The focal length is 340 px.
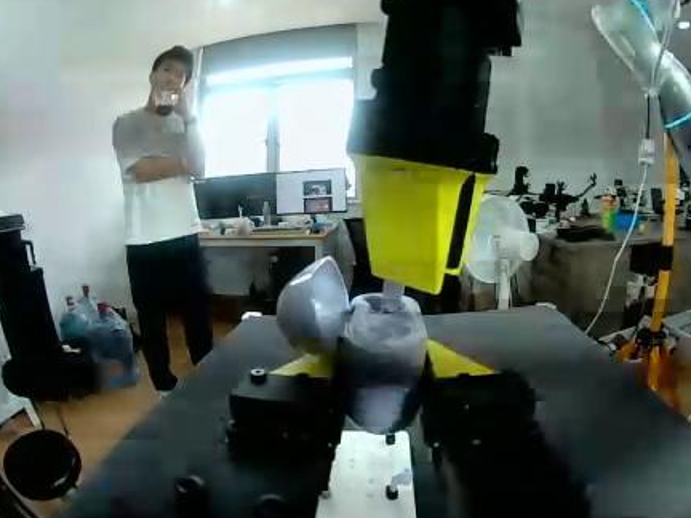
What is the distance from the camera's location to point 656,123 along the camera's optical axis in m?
1.97

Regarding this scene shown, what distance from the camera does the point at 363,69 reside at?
2601 mm

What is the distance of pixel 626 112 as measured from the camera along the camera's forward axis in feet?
7.09

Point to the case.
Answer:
(354,344)

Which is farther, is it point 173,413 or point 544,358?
point 544,358

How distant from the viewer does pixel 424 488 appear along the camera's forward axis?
26.0 centimetres

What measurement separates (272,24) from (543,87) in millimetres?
2501

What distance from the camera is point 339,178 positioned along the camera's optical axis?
256.6 cm

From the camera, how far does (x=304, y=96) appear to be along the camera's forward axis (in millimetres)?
2847

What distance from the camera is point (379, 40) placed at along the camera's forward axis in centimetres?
249.7

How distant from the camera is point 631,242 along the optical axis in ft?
3.96

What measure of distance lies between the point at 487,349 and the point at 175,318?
2.75 meters

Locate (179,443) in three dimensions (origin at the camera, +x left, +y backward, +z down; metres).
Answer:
(0.201, -0.324, 0.225)

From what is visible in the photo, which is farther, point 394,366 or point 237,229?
point 237,229

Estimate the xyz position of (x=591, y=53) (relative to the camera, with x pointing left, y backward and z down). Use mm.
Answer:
(-2300, -2096, -1891)

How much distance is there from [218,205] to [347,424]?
2.61 meters

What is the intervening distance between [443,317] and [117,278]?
2661 mm

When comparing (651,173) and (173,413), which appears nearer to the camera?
(173,413)
